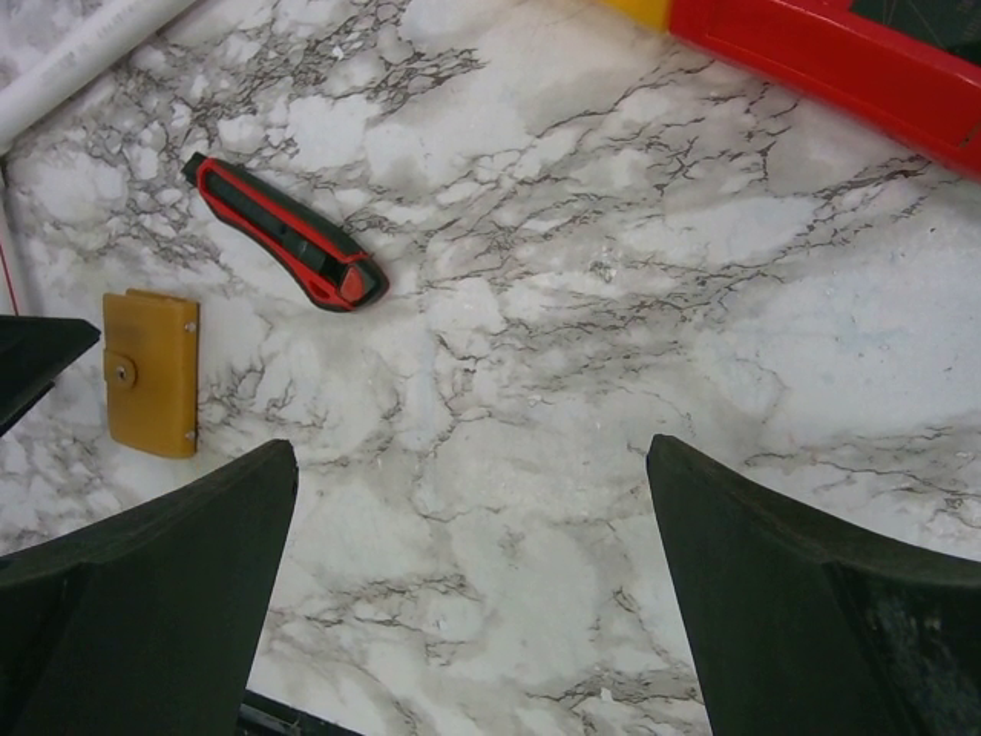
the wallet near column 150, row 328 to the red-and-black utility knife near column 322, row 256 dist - 15.4 cm
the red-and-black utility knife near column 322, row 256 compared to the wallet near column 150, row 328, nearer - the red-and-black utility knife
